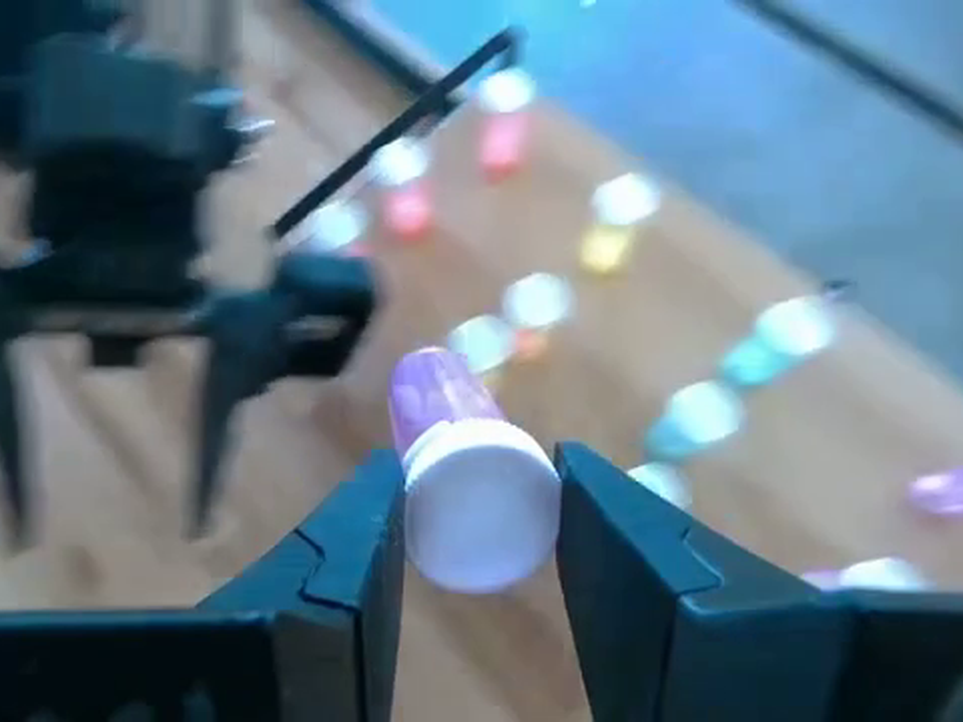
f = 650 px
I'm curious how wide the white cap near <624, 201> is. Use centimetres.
3.4 cm.
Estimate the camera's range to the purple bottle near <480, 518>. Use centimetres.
10.0 cm.
